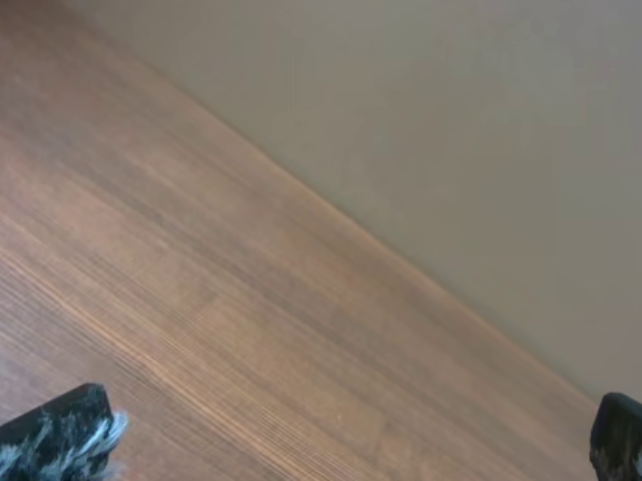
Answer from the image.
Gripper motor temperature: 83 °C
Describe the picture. A brown wood-grain surface meets a plain grey-beige area along a diagonal edge, with two dark gripper fingertips at the lower corners.
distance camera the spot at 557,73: 52.7 cm
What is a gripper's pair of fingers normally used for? They are normally used for grasping and holding objects.
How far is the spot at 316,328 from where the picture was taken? 43.0 cm
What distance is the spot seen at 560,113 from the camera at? 54.1 cm
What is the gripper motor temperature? 83 °C
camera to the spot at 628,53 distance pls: 50.1 cm
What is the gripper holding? The gripper does not appear to be holding anything.
